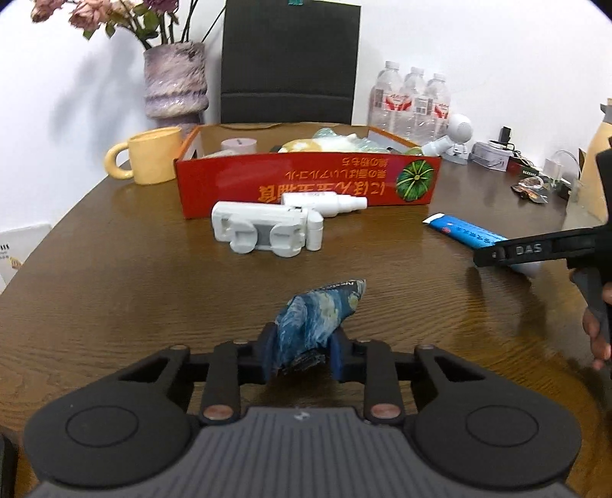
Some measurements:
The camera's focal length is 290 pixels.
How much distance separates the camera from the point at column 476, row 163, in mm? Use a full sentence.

From where the picture was taken, the point at column 476, row 163 is about 703 mm away.

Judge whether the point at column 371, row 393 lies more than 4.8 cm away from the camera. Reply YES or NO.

YES.

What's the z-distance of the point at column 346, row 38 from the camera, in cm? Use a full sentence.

The z-distance from the camera to the point at column 346, row 38 is 41.4 cm.

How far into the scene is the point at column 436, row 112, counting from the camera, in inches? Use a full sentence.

In camera coordinates, the point at column 436, row 112 has a depth of 23.1 in.

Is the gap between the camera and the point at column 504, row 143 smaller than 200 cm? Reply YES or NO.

YES.

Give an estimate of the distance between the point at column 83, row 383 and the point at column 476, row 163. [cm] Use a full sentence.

Between the point at column 83, row 383 and the point at column 476, row 163, the distance is 93.9 cm.

